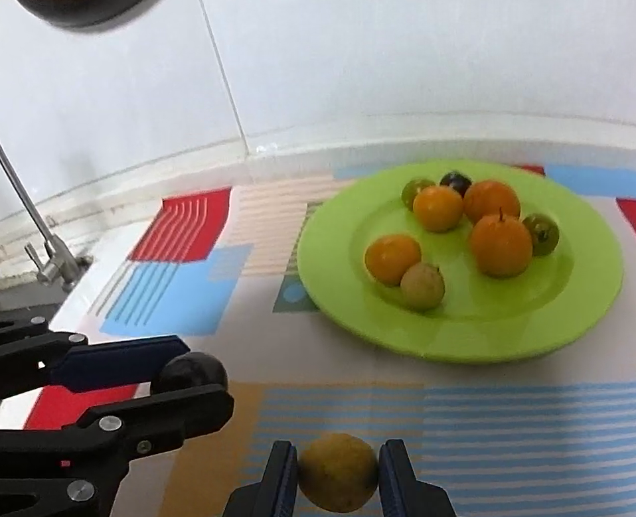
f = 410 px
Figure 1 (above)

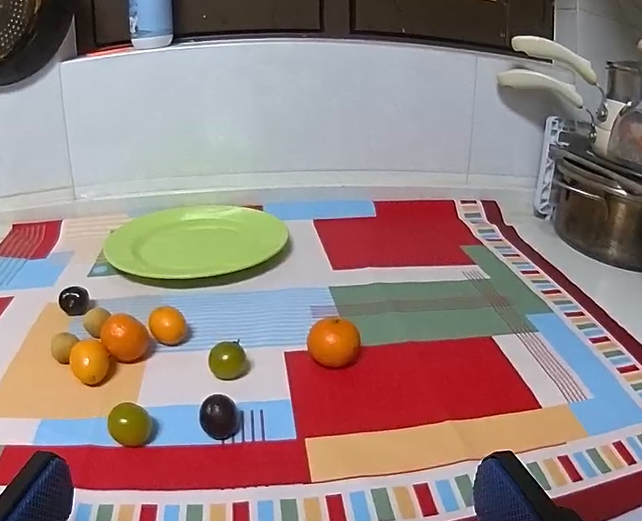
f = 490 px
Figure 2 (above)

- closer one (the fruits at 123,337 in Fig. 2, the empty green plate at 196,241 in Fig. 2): the fruits
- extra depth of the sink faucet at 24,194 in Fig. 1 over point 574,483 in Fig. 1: 9 inches
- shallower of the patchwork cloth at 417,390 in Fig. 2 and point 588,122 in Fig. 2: the patchwork cloth at 417,390 in Fig. 2
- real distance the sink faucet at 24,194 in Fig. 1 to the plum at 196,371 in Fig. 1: 14 inches
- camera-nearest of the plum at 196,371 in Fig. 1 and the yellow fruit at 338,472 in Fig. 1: the yellow fruit
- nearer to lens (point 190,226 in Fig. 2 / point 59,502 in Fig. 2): point 59,502 in Fig. 2
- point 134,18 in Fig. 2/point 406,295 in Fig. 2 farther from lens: point 134,18 in Fig. 2
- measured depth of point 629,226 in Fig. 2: 22 inches
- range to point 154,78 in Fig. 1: 14 inches
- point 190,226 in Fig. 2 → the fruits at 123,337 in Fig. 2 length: 12 inches
